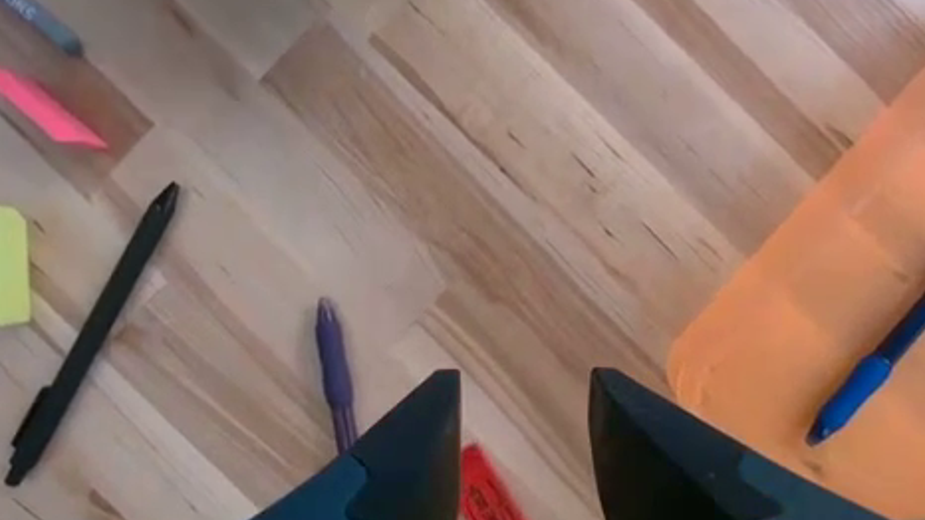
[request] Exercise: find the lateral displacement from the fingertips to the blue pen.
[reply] 0.176 m to the right
